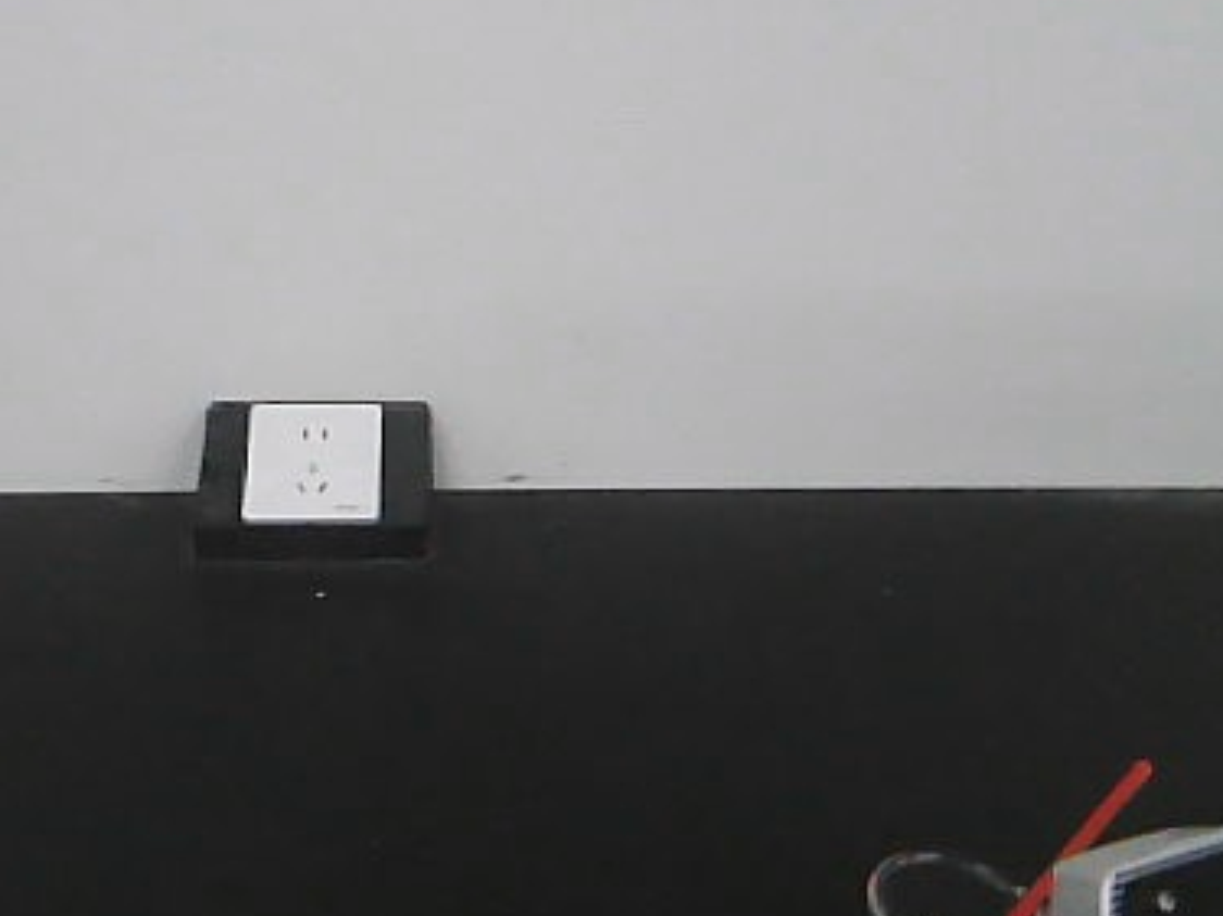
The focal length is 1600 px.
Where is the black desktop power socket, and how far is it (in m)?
(278, 477), 1.016 m
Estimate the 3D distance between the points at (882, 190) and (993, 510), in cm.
24.2
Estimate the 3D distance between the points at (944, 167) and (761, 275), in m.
0.131
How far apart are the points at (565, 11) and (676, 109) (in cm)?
9.1
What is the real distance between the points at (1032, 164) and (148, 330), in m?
0.574
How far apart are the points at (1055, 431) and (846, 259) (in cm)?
20.0
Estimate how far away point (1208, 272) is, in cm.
104.7
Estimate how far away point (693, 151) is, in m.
1.000
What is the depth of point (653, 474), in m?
1.092
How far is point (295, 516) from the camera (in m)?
1.004
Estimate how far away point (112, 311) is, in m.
1.037
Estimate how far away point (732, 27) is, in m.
0.966
